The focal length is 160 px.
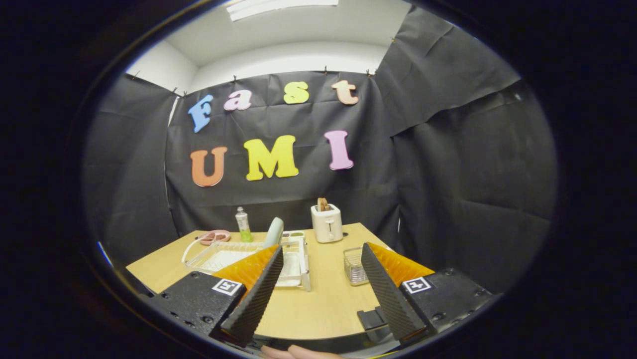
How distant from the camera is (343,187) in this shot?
1059 mm

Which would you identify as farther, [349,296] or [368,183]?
[368,183]

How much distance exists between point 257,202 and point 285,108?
772 mm

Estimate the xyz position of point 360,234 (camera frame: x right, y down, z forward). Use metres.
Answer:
(0.178, 0.281, 0.717)

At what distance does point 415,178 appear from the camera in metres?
0.86

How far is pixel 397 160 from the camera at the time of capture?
1.04 m

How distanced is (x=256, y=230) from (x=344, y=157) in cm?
81.3

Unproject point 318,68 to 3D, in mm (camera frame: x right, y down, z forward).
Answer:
(-39, -1160, 1057)

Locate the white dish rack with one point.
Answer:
(298, 267)

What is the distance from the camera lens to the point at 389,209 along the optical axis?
41.70 inches

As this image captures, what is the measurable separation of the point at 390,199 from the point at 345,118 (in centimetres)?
73.8

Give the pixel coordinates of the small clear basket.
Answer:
(354, 267)

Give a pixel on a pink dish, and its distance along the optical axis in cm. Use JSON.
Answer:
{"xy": [215, 236], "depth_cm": 71.4}

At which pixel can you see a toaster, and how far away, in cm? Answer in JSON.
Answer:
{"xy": [327, 223], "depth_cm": 67.5}

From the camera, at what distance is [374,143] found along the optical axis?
3.547ft

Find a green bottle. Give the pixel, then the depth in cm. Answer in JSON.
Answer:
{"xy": [244, 225], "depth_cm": 70.6}

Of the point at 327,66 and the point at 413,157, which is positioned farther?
the point at 327,66

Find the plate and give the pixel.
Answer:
(273, 232)

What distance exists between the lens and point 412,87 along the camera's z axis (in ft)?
2.22

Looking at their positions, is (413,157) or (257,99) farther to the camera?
(257,99)

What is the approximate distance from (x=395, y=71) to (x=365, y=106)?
1.434ft

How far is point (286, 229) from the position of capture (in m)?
0.98

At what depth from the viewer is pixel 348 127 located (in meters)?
1.06
